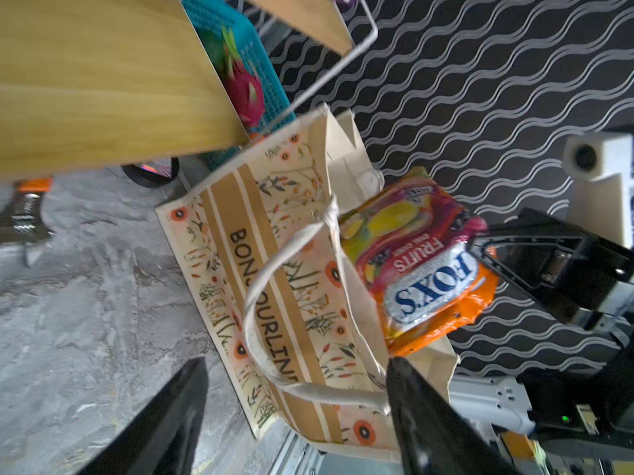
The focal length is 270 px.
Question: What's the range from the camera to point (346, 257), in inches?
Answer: 10.1 in

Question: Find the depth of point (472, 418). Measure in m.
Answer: 0.459 m

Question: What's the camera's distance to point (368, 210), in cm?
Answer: 30.1 cm

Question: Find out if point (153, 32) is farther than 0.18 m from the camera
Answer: yes

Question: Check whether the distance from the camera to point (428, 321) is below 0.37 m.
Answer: yes

